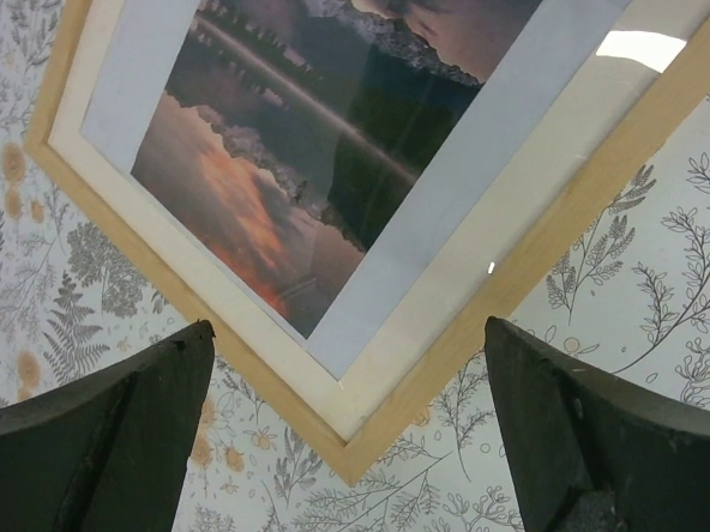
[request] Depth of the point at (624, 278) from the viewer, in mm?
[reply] approximately 245 millimeters
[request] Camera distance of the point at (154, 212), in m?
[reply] approximately 0.372 meters
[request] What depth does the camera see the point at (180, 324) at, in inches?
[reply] approximately 15.3 inches
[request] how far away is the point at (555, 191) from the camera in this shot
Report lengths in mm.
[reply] approximately 252 millimeters
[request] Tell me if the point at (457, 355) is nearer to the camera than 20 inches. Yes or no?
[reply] yes
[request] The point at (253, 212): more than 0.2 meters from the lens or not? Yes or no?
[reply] yes
